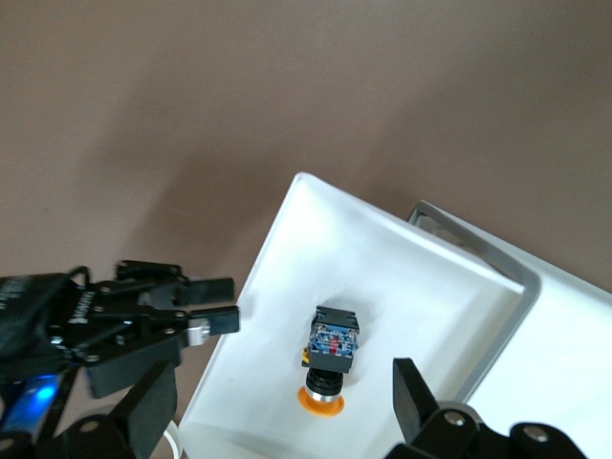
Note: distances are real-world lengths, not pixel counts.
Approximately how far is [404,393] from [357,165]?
14.80 inches

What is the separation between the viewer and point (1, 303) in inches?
9.15

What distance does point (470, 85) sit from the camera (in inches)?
17.57

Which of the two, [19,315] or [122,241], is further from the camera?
[122,241]

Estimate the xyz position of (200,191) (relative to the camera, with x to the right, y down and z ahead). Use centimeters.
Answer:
(-14.3, -5.2, 49.0)

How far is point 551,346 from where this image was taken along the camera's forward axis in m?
0.221

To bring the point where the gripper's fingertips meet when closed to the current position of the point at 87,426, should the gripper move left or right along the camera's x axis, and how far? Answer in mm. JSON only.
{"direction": "left", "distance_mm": 51}

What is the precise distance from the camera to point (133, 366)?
0.805 feet

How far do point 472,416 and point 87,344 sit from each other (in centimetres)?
23.7

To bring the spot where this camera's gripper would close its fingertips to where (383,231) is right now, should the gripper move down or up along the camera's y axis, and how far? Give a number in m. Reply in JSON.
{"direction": "up", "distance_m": 0.059}

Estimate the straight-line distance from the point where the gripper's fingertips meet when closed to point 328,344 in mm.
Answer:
117

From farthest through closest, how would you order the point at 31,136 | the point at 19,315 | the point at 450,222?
the point at 31,136 → the point at 450,222 → the point at 19,315

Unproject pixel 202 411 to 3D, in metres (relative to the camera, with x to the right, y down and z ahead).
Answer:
(-0.098, 0.167, 0.339)

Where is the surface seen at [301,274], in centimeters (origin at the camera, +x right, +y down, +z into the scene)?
(-0.5, 3.4, 29.0)

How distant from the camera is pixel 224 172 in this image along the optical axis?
0.483 m

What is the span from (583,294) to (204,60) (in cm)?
44.4

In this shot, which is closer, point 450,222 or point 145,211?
point 450,222

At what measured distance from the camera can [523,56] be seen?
0.436m

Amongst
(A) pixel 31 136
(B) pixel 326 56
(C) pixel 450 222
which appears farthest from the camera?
(A) pixel 31 136

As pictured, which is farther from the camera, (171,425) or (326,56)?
(171,425)

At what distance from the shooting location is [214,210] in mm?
496

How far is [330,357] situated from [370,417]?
0.097 m

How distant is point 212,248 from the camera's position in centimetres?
51.1

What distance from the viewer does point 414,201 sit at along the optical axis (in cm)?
48.7

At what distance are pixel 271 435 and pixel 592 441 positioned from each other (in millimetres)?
250

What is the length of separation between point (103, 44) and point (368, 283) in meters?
0.429

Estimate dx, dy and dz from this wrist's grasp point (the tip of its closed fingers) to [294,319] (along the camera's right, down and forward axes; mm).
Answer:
(-1, 13, 138)
